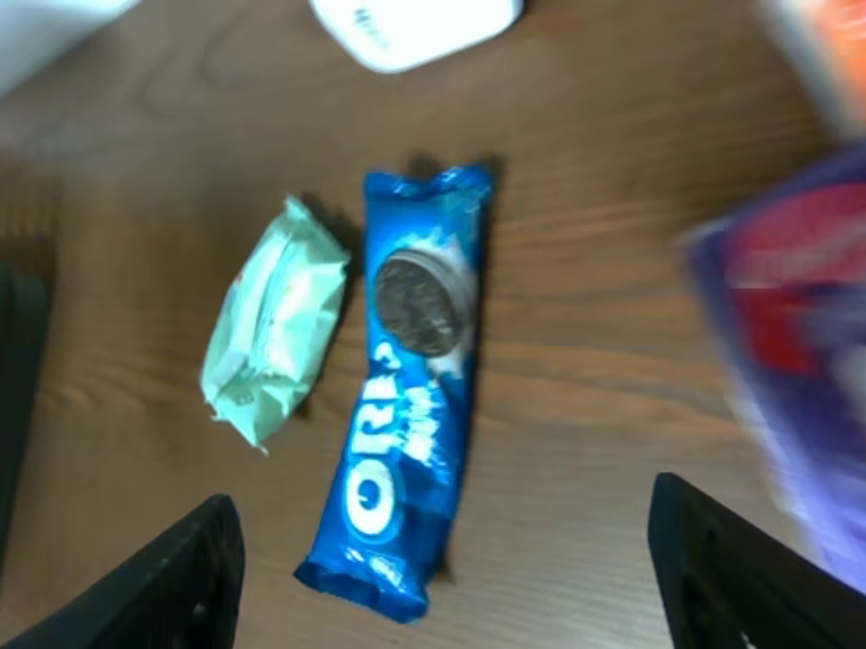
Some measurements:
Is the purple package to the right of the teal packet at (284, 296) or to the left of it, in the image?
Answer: right
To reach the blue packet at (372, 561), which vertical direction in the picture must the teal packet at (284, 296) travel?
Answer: down
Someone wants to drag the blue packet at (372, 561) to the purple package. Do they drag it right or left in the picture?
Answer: right
